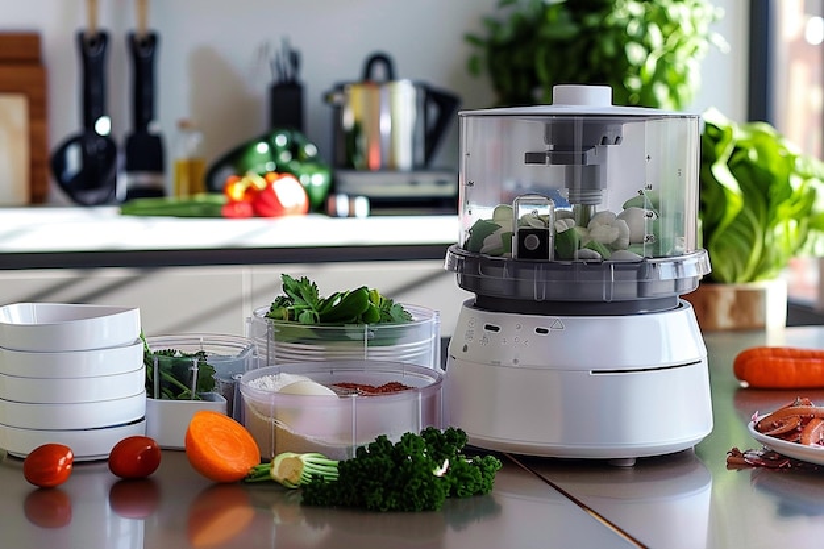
the clear plastic container @ (x=578, y=202) breadth (feet): 0.6
closer: the terracotta plant pot @ (x=740, y=306) or the clear plastic processing bowl @ (x=338, y=411): clear plastic processing bowl
the food processor lid @ (x=579, y=105) vs the clear plastic processing bowl @ (x=338, y=411) bigger: food processor lid
direct distance the food processor lid @ (x=579, y=105)–the clear plastic container @ (x=578, y=202) (feet): 0.2
